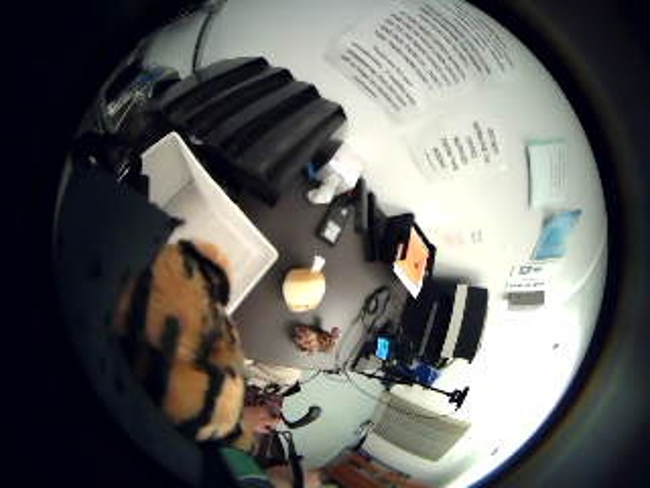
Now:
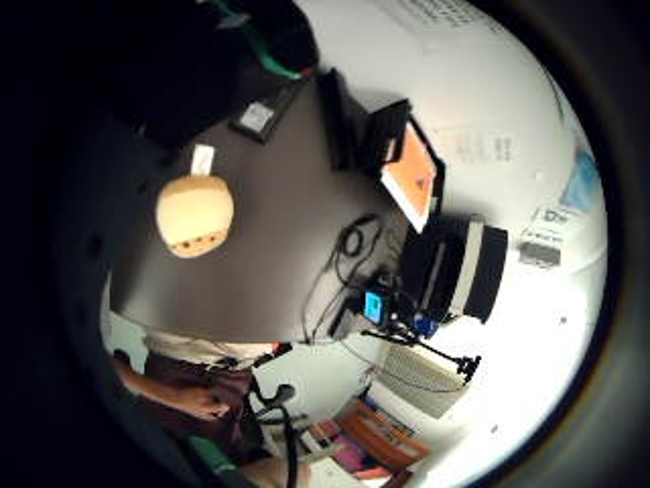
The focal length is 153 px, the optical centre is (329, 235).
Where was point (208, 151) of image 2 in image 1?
[320, 259]
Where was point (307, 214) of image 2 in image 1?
[350, 287]
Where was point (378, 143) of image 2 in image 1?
[392, 244]
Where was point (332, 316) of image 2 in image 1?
[355, 354]
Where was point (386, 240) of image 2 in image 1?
[393, 303]
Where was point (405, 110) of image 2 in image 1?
[410, 220]
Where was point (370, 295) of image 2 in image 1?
[381, 340]
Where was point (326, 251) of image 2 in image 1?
[357, 310]
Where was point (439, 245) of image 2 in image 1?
[433, 303]
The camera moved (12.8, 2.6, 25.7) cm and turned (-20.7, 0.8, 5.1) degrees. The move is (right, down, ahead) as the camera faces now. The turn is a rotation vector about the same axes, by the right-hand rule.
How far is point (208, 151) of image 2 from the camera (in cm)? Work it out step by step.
Same point in image 1: (320, 259)
Lens distortion: too large to triangulate
Depth by eye ≈ 14.3 cm
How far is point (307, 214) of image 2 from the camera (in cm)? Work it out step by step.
Same point in image 1: (350, 287)
Lens distortion: small
With the camera's turn undone = (350, 287) rotated by (20.7, -0.8, -5.1) degrees = (349, 228)
Parallax in x = 349 - 307 = 42 px
Pixels from centre = 349 - 329 = 20 px
Depth = (focal length · move right - pixels from centre · move ahead) / parallax = (153 · 12.8 - 20 · 25.7) / 42 = (1958.4 - 514) / 42 = 1444.4 / 42 = 34.4 cm
